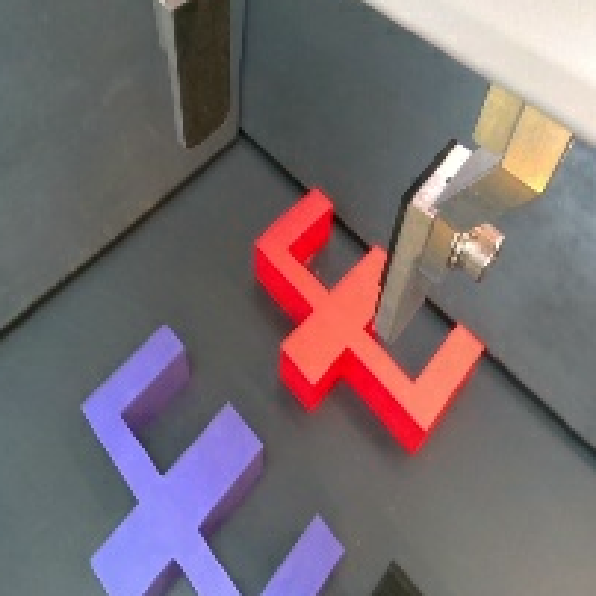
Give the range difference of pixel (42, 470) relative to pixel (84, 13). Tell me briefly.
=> That's about -5.7 cm.
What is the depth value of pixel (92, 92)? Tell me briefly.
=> Around 34.9 cm.
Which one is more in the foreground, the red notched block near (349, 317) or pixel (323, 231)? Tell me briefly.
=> The red notched block near (349, 317) is the nearer one.
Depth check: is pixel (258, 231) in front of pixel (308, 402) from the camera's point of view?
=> no
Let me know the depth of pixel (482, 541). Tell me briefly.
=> It's about 28.8 cm away.
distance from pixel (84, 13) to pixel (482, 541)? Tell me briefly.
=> Roughly 39.3 cm in a straight line.
